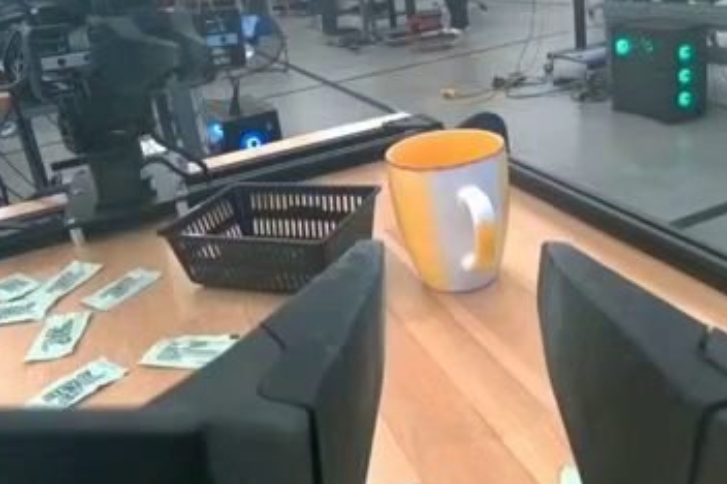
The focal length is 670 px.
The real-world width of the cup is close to 3.1 inches.
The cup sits 17.6 inches from the camera.
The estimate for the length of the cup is 4.8 inches.
